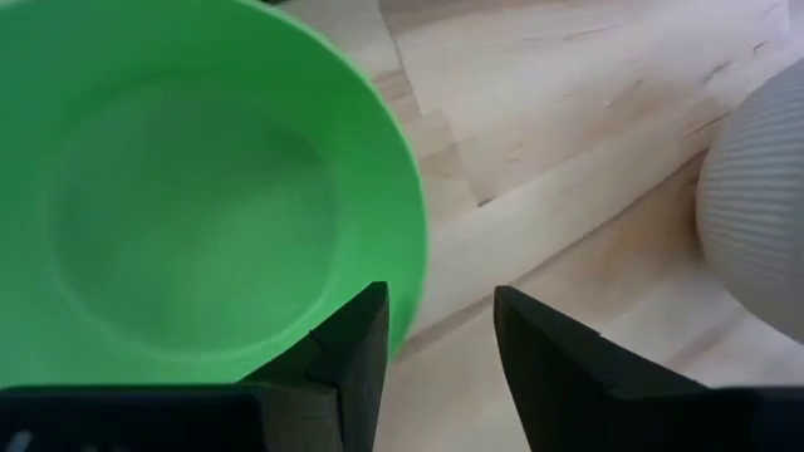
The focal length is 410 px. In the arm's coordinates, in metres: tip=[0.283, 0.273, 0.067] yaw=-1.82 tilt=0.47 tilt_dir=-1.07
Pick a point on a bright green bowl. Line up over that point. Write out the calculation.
Bright green bowl: pixel (210, 192)
Spot straight below the gripper: (415, 289)
Gap right in the picture ≈ -0.061 m
Gap up in the picture ≈ 0.031 m
Picture right, in the arm's axes = (cos(yaw), sin(yaw)) = (cos(-1.82), sin(-1.82)) = (-0.247, -0.969)
Picture up, in the arm's axes = (-sin(yaw), cos(yaw)) = (0.969, -0.247)
Move = gap right × picture right + gap up × picture up = -0.061 × (-0.247, -0.969) + 0.031 × (0.969, -0.247) = (0.045, 0.051) m
Target = tip + move = (0.283, 0.273) + (0.045, 0.051) = (0.328, 0.324) m
Length of the move = √(0.045² + 0.051²) = 0.068 m
Already lined up (within 0.02 m)? 0.068 ≥ 0.02, so no
